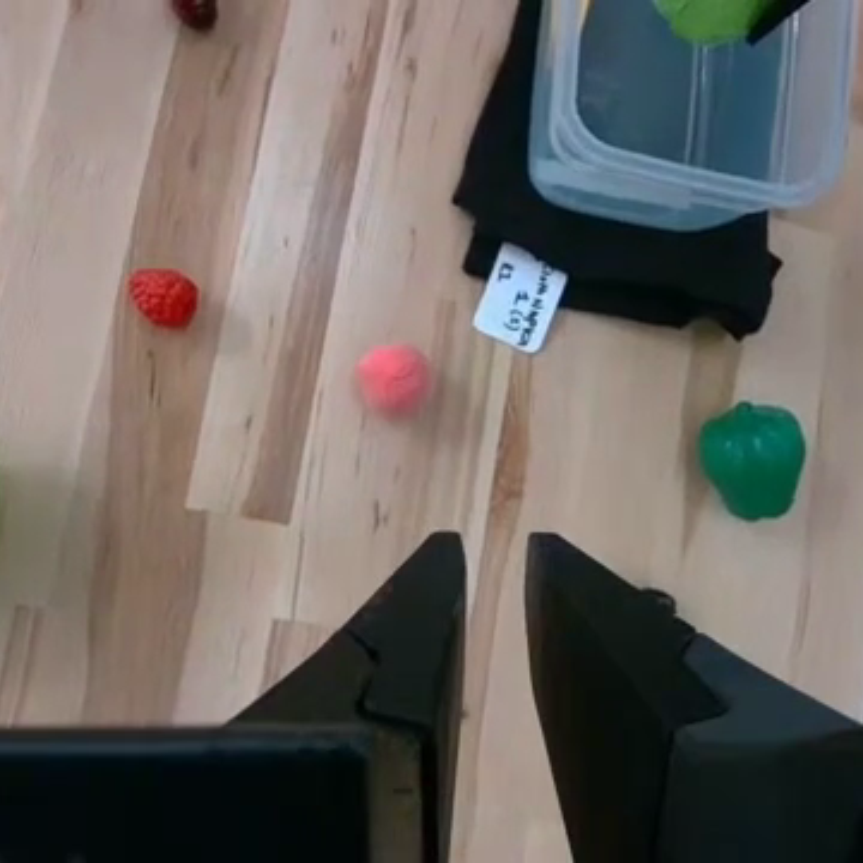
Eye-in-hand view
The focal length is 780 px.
Query: Counting sideways only, which of the red berry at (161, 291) or the pink ball sits farther from the left side of the frame?
Result: The pink ball.
Query: If this photo were flipped left to right, would the red berry appear to the right or left of the pink ball?
Result: Right.
Query: Which direction of camera yaw, left or right, would take the green pepper at (749, 439) farther from the middle of the image?
Result: Left.
Query: Turning the photo upside down by flipping it top to bottom, on which side would the green pepper at (749, 439) appear, right or left?
Result: Right.
